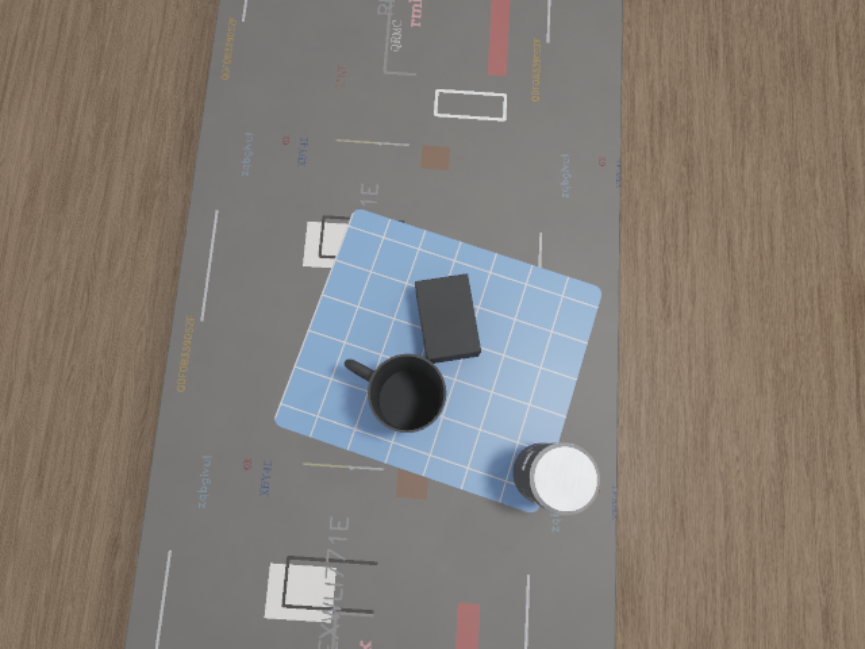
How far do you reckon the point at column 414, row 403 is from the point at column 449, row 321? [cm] 10.3
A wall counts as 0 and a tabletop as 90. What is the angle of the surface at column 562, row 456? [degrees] 90
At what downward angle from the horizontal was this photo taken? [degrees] 79
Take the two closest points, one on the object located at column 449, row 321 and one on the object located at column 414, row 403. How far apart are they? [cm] 0.8
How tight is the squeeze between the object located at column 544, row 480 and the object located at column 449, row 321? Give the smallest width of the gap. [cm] 11.5
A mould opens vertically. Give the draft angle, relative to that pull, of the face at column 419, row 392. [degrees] 90
